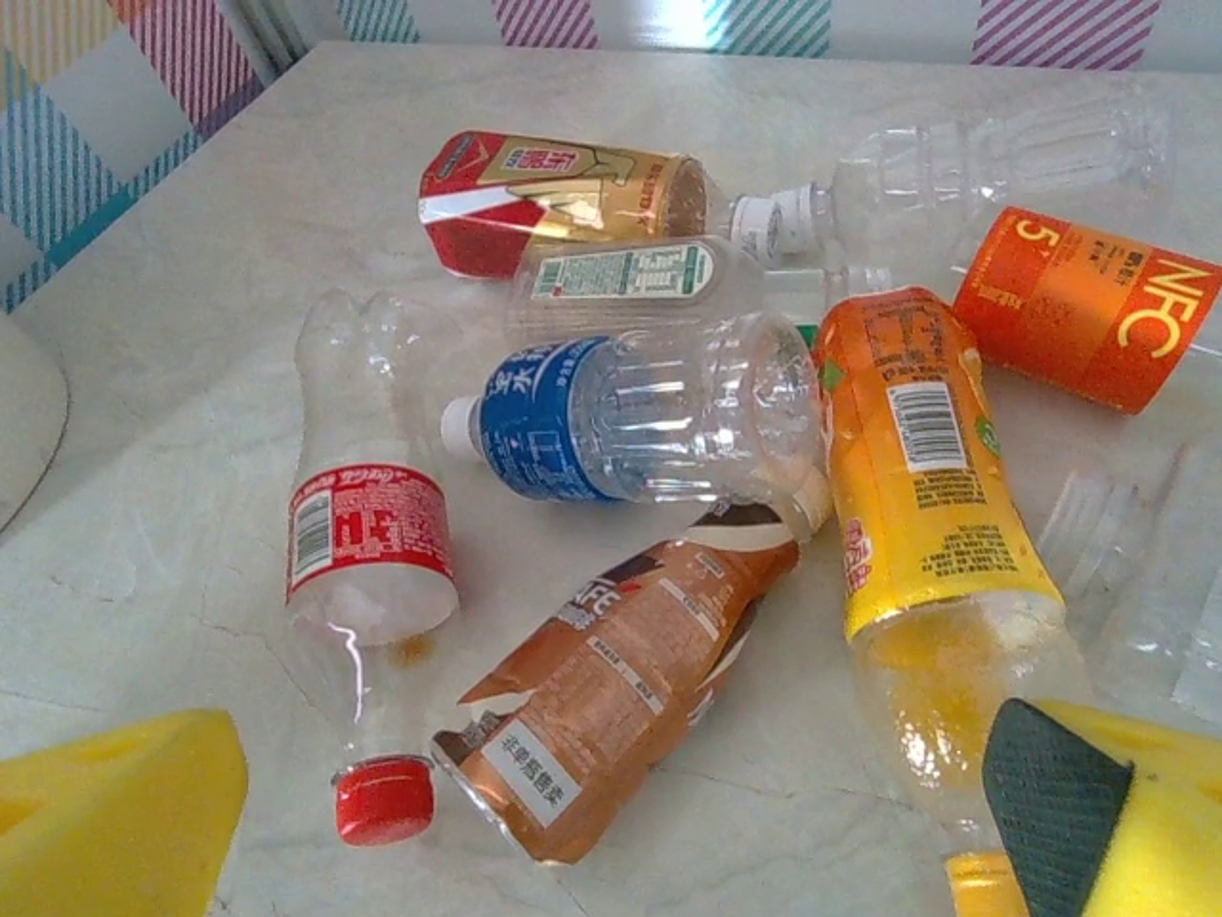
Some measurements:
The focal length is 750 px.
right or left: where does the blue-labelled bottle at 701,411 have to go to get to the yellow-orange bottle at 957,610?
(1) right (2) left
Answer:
1
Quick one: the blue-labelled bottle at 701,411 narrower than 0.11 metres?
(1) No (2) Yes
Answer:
2
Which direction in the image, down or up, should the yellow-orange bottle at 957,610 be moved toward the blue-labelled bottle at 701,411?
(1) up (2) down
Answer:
1
